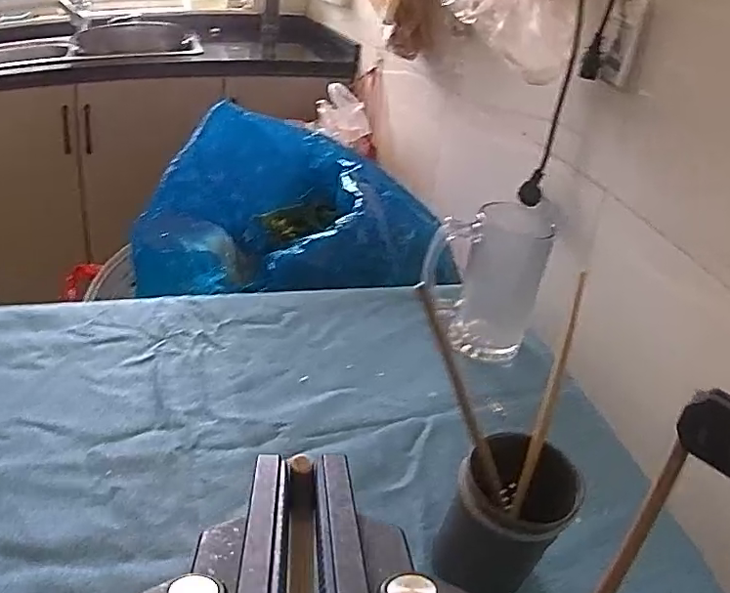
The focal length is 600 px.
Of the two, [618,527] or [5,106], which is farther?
[5,106]

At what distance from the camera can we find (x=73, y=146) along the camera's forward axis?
134.5 centimetres

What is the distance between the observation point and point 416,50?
1109 millimetres

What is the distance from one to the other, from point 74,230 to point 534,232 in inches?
50.70

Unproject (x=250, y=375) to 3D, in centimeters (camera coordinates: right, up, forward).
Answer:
(-10.6, -7.4, 55.0)

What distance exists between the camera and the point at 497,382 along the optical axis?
1.964 ft

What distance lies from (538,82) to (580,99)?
0.061 meters

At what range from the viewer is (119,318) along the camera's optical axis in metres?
0.586

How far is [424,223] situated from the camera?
897mm

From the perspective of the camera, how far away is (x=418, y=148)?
1198 mm

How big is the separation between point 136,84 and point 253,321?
98.7cm

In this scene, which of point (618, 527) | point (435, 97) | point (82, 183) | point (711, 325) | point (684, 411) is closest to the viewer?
point (684, 411)

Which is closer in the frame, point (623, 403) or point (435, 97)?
point (623, 403)

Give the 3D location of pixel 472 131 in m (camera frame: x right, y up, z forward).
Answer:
(0.188, 0.283, 0.999)

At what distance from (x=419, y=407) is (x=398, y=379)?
0.134 feet

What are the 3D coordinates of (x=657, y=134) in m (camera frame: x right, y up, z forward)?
(0.337, 0.185, 0.612)

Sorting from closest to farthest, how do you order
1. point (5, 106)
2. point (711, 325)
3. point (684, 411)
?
1. point (684, 411)
2. point (711, 325)
3. point (5, 106)

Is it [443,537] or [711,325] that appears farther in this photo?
[711,325]

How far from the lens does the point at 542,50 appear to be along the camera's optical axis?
71.4 cm

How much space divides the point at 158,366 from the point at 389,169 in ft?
3.050

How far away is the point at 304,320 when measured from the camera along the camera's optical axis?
63.4cm

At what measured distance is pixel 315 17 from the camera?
5.778 feet

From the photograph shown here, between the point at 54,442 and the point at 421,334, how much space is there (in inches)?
15.29
